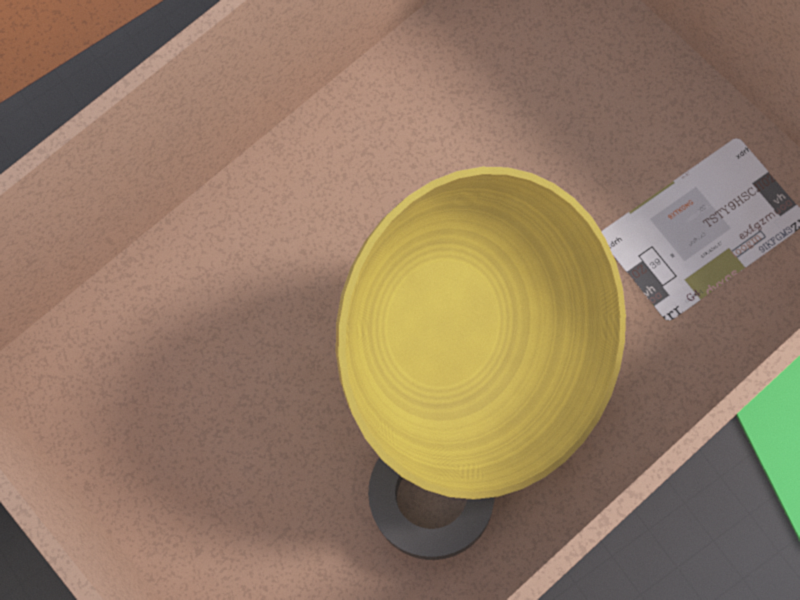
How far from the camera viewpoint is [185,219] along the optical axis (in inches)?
24.36

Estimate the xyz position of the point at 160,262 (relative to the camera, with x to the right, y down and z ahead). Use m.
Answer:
(-0.116, -0.018, 0.613)

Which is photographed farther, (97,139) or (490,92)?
(490,92)

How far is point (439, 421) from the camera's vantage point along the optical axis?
562 mm

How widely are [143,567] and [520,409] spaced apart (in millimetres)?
184

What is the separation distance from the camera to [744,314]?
593 mm

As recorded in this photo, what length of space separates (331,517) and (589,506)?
4.59 inches

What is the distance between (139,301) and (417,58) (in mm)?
183

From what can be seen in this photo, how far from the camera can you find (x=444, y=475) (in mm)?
537

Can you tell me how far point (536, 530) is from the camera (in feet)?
1.87

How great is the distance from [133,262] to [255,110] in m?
0.10

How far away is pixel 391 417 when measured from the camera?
1.788 ft

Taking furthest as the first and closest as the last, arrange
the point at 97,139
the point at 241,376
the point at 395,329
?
1. the point at 241,376
2. the point at 395,329
3. the point at 97,139

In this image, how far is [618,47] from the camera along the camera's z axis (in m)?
0.63

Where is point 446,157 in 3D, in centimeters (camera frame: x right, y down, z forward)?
(2.3, -7.0, 62.2)

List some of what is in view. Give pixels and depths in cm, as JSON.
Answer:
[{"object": "card", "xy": [702, 229], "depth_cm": 60.5}]

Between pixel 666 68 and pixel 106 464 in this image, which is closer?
pixel 106 464

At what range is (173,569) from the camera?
572mm
